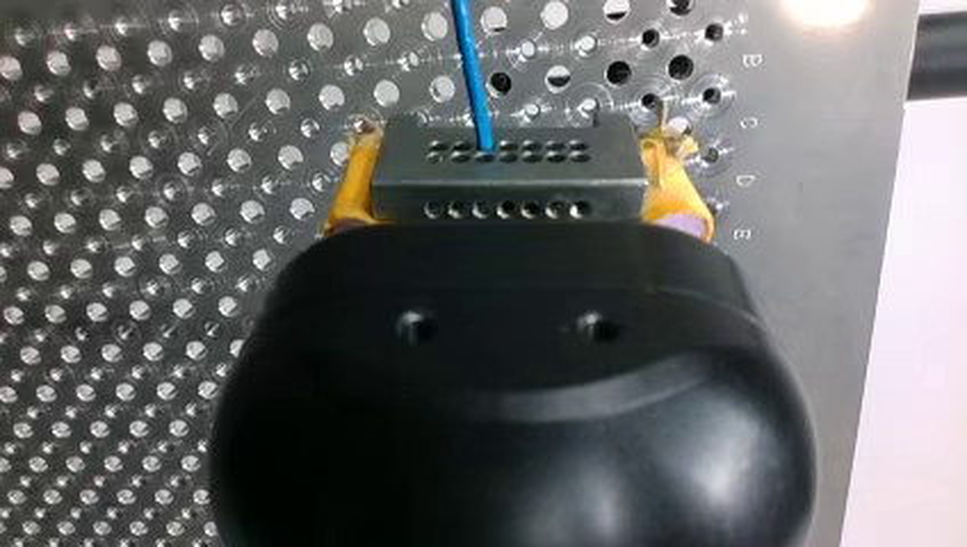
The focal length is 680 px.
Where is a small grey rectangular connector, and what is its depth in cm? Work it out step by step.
Location: (562, 174)
Opposite edges: (377, 167), (644, 167)
Size in the image = 644 - 377 = 267 px
Actual size ≈ 4.7 cm
Depth = focal length · actual size / size in the image = 680 · 4.7 / 267 = 12.0 cm
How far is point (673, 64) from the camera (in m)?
0.23
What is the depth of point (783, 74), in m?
0.23
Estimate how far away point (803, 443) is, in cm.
7.8
